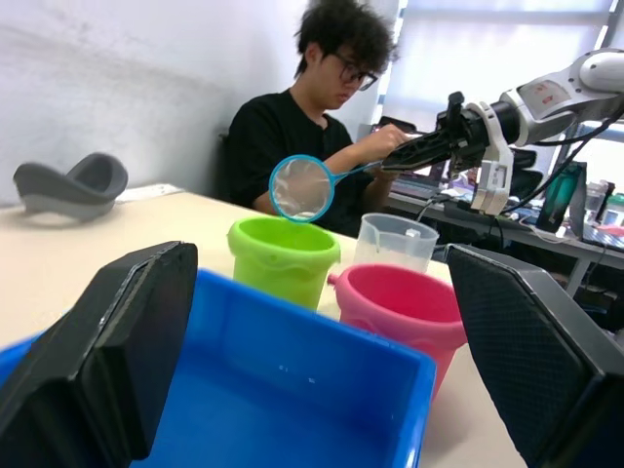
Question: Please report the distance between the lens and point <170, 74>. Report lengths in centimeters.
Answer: That's 84.4cm.

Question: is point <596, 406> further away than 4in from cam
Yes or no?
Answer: No

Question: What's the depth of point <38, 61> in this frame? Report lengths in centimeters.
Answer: Roughly 60.5cm.

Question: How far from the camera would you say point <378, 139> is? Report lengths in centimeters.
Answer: Approximately 82.9cm.

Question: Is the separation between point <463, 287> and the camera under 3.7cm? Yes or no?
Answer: No

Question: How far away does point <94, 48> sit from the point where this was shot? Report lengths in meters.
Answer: 0.678m.

